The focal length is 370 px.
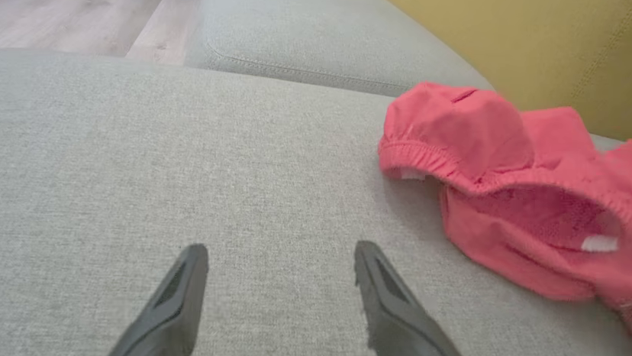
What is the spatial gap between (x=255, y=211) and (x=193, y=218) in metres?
0.036

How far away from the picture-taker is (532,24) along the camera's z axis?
0.748 metres

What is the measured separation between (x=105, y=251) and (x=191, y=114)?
0.501ft

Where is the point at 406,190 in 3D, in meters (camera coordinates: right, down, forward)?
(0.064, 0.010, 0.275)

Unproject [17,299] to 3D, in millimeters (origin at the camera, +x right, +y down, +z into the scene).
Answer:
(-129, 52, 142)

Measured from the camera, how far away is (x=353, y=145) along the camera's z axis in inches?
12.36

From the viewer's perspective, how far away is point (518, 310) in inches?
8.25

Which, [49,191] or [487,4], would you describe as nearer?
[49,191]

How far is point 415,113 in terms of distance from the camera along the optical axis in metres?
0.242

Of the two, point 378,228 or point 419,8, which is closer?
point 378,228

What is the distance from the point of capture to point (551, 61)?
2.292 ft

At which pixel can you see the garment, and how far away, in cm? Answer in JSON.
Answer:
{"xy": [515, 199], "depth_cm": 22.2}

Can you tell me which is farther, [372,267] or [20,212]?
[20,212]

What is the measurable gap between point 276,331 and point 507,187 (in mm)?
146

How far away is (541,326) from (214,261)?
181 millimetres

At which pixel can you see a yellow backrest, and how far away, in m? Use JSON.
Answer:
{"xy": [553, 7], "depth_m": 0.711}

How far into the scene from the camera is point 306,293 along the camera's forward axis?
18.3cm

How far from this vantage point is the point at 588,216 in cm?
21.5

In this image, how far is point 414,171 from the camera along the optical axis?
245mm
